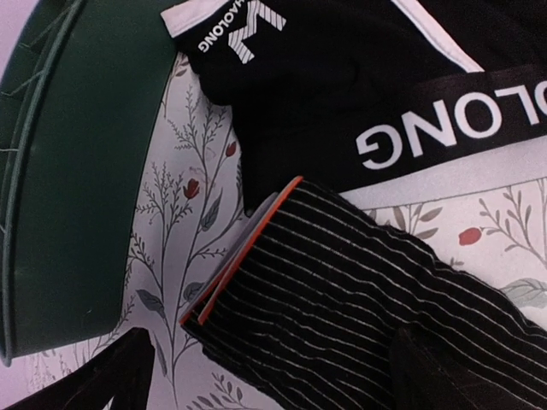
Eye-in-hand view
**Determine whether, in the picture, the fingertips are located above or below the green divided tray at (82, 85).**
In the picture, the fingertips are below the green divided tray at (82, 85).

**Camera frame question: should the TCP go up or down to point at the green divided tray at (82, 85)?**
Nudge it up.

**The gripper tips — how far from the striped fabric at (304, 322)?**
The fingertips are 0.015 meters from the striped fabric at (304, 322).

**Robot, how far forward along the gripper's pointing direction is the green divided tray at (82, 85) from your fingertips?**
Approximately 0.069 meters.

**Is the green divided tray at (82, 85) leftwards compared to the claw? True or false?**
True

